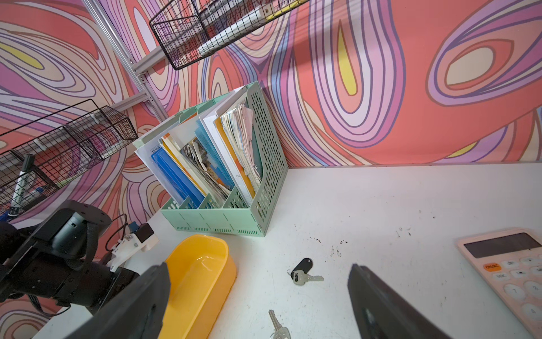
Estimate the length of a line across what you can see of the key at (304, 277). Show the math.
Actual span ~ 5.3 cm
Edge pixels: (294, 277), (323, 277)
Span in the image = 323 - 294 = 29 px
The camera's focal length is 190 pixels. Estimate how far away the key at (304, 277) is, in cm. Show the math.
Depth = focal length * actual span / span in the image = 190 * 5.3 / 29 = 34.7 cm
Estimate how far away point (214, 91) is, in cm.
67.4
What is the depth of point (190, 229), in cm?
58.5
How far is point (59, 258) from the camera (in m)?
0.28
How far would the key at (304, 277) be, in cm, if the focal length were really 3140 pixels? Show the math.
Depth = focal length * actual span / span in the image = 3140 * 5.3 / 29 = 573.9 cm
